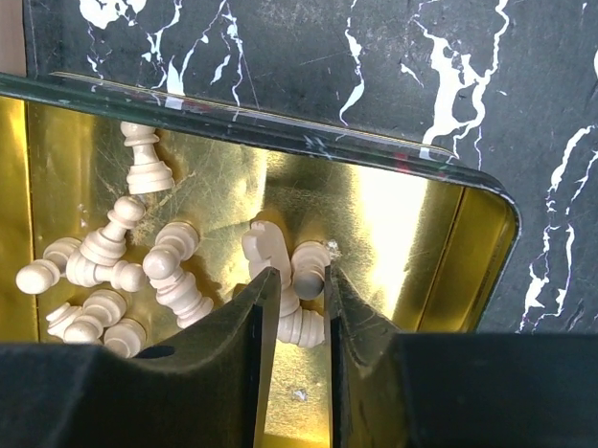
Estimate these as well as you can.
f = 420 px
By my estimate, the point at [13, 252] is 7 inches from the camera.
By my estimate, the point at [522, 260] is 7 inches from the camera.
By my estimate, the point at [131, 287] is 7 inches from the camera.
By my estimate, the point at [30, 134] is 6 inches from the camera.
By my estimate, the point at [236, 380] is 3 inches from the camera.
